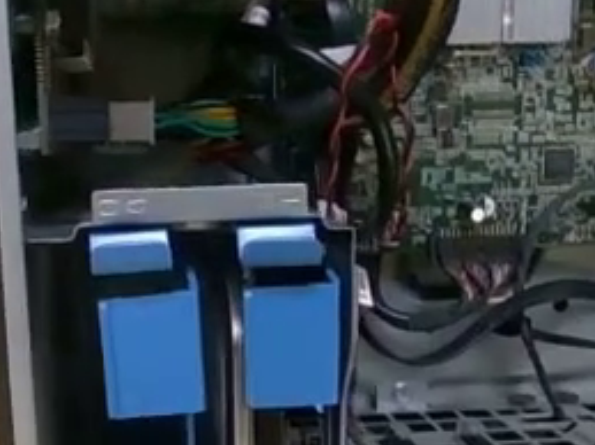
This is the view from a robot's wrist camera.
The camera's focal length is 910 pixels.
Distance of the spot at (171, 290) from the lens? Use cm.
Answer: 18.8
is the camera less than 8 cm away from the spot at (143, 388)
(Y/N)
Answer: N
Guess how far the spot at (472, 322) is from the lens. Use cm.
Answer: 35.0
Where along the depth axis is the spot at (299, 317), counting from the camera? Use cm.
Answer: 19.2
